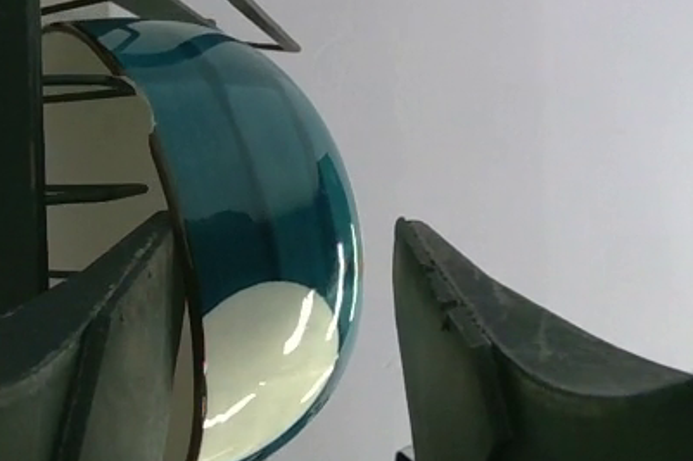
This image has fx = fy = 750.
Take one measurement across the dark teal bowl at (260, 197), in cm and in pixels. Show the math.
True size ≈ 8.7 cm
Opposite edges: (193, 25), (290, 438)
Size in the image = √((290 - 193)² + (438 - 25)²) = 424 px
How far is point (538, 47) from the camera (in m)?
0.853
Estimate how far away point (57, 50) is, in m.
0.150
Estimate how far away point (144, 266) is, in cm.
10.6
